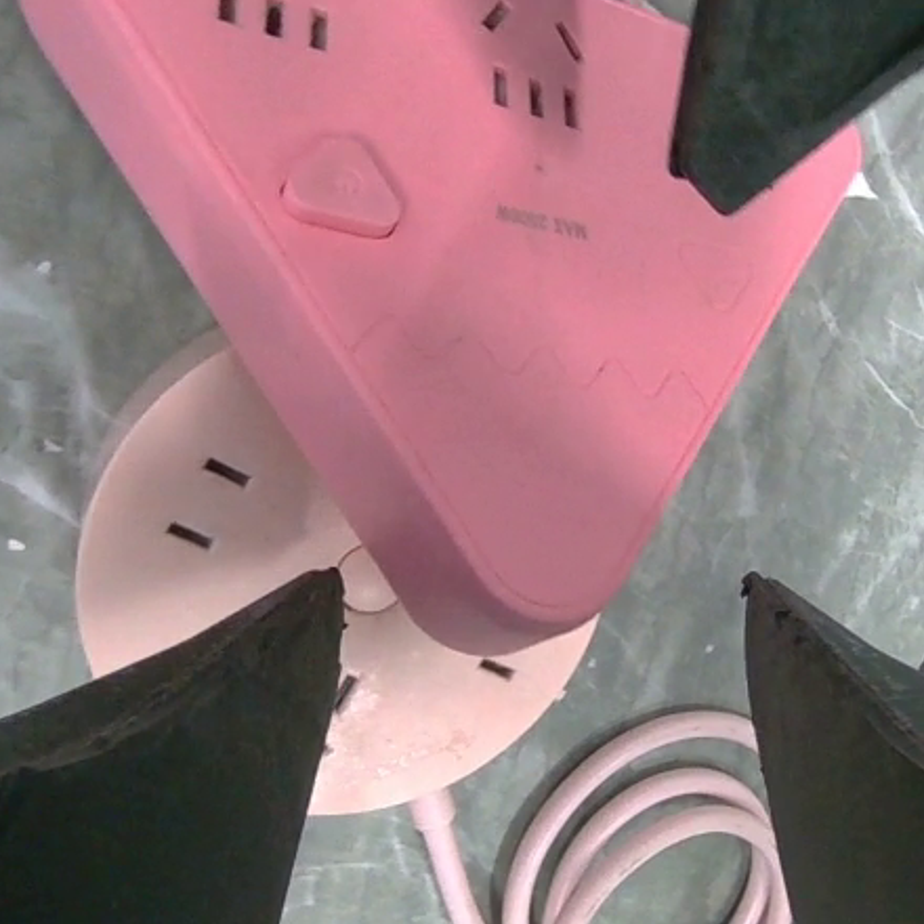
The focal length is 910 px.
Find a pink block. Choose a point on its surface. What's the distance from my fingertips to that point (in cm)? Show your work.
Where the fingertips would meet: pixel (540, 591), depth ≈ 14.9 cm
Pink block: pixel (490, 299), depth ≈ 13.4 cm
Ahead = object depth - fingertip depth = 13.4 - 14.9 = -1.5 cm
Right of the fingertips ≈ -0.7 cm
Down from the fingertips ≈ -4.5 cm
Straight-line distance = √(ahead² + right² + down²) = √((-1.5)² + (-0.7)² + (-4.5)²) = 4.8 cm
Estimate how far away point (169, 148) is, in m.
0.122
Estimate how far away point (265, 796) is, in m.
0.112
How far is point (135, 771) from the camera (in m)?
0.080
